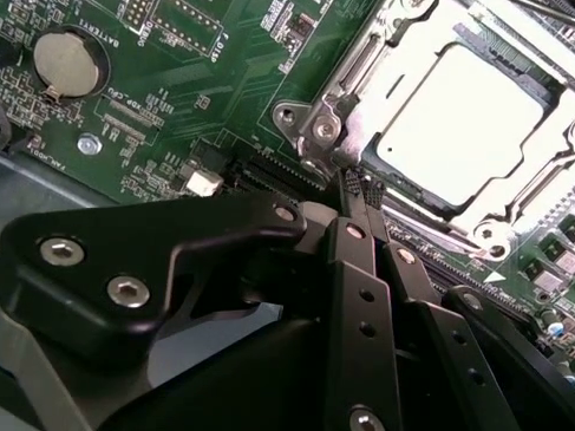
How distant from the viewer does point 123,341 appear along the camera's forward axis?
0.230ft

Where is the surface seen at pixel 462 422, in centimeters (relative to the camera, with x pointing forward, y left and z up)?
(7.2, -2.8, -3.3)

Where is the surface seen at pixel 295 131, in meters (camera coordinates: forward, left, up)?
(0.157, -0.003, 0.028)

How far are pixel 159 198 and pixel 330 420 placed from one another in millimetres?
129

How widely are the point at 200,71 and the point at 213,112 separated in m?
0.01

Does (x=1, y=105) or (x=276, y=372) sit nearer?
(x=276, y=372)

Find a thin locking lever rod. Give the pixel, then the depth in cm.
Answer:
[553,13], 13.4 cm

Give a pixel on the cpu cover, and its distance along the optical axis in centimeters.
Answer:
(553, 174), 15.2 centimeters

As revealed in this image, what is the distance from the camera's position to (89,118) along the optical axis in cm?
16.3

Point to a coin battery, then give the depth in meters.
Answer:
(72, 61), 0.148 meters

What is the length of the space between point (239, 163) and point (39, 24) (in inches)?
2.95

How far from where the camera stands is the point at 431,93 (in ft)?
0.46

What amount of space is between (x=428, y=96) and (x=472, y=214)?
4.6cm

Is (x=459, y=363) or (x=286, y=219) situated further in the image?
(x=286, y=219)

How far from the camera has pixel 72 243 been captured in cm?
7.8

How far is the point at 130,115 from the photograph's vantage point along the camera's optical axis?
0.527ft

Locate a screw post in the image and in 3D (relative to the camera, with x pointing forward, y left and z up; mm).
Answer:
(322, 125), at (151, -12, 29)

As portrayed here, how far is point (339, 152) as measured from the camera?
0.15 metres

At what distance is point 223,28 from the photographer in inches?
5.72

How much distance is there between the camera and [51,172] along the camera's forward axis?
172 millimetres

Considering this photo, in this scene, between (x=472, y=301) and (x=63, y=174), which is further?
(x=63, y=174)
